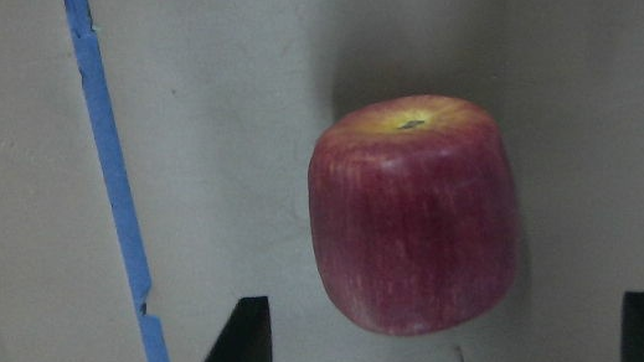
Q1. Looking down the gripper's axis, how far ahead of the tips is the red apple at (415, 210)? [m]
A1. 0.014

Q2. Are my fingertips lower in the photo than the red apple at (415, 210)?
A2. yes

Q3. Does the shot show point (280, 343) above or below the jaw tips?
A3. below

